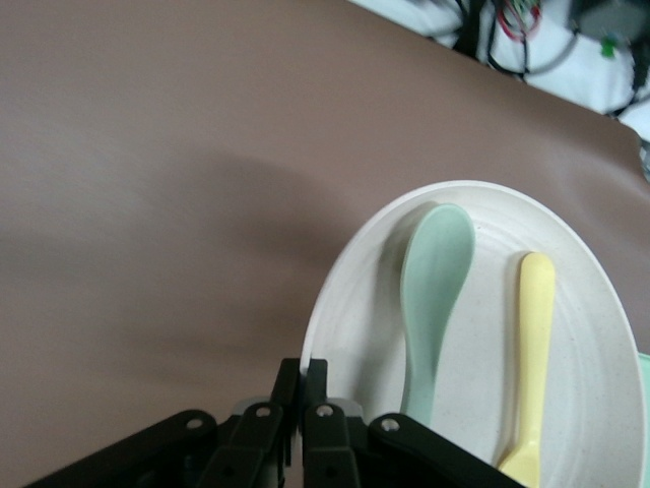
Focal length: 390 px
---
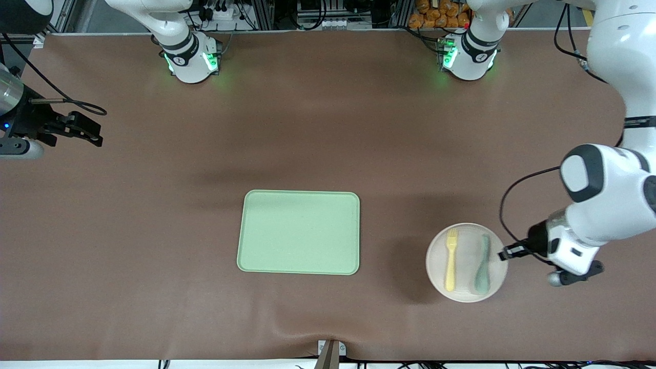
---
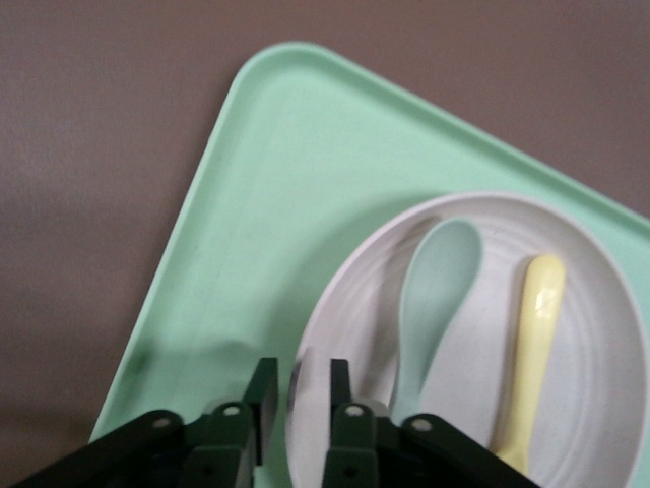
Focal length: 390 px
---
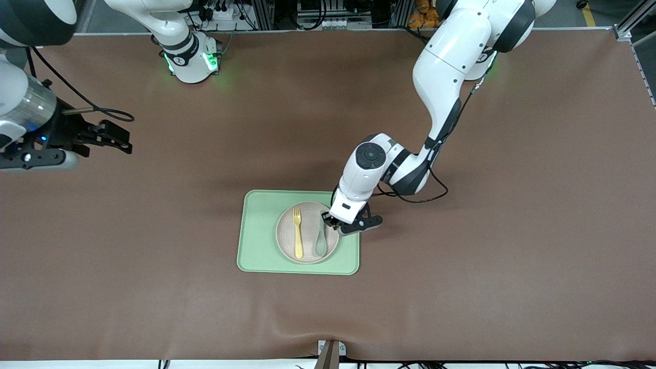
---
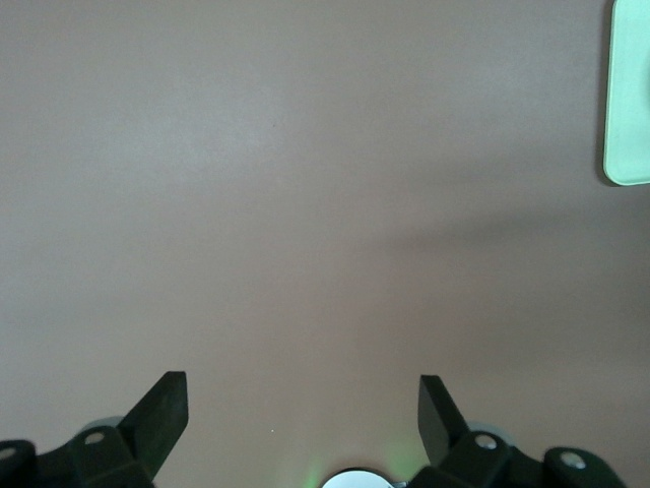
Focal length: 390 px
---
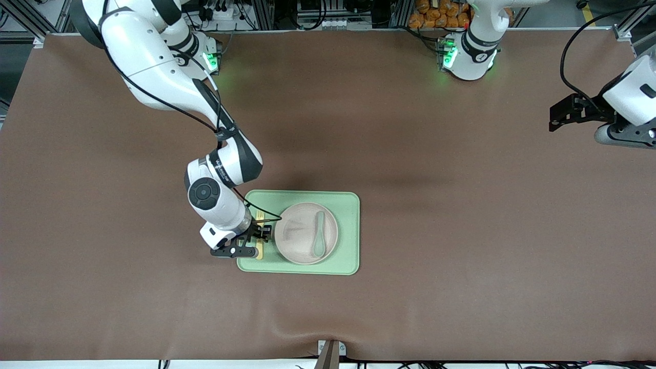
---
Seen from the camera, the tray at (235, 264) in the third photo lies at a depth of 176 mm.
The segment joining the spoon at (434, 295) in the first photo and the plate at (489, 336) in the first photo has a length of 44 mm.
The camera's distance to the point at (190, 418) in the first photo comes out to 114 mm.
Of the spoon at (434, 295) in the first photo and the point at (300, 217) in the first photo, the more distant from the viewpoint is the point at (300, 217) in the first photo.
